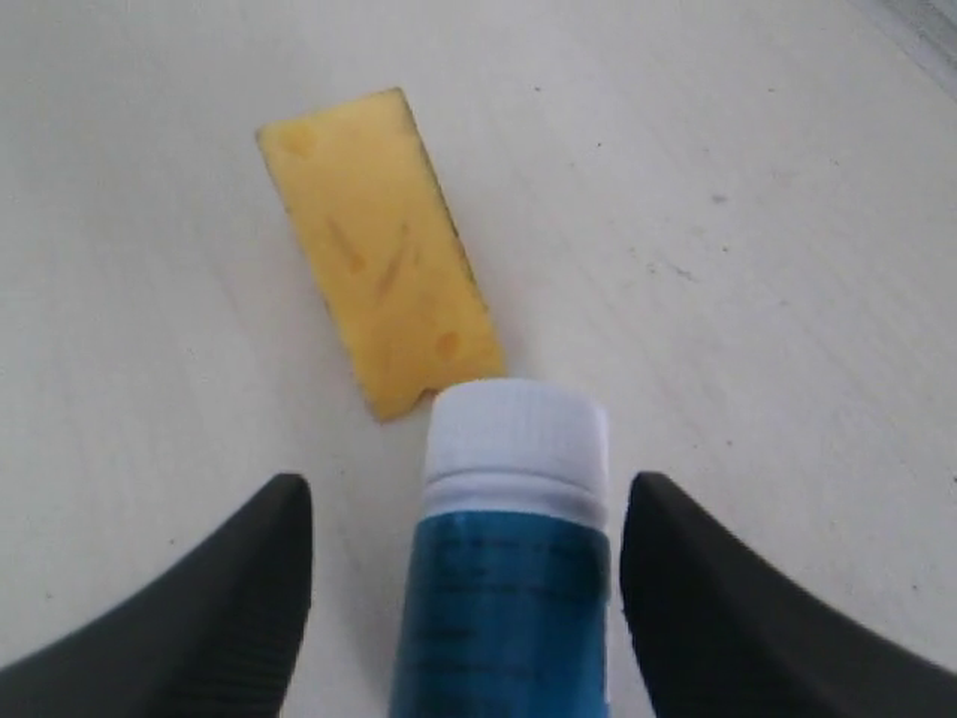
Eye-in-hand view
If a tool must reach the yellow sponge from the side facing the bottle cap near <494, 419>, is that left or right, from the camera's view? right
To bring the yellow sponge toward the bottle cap near <494, 419>, should the gripper drag it rightward in the image? yes
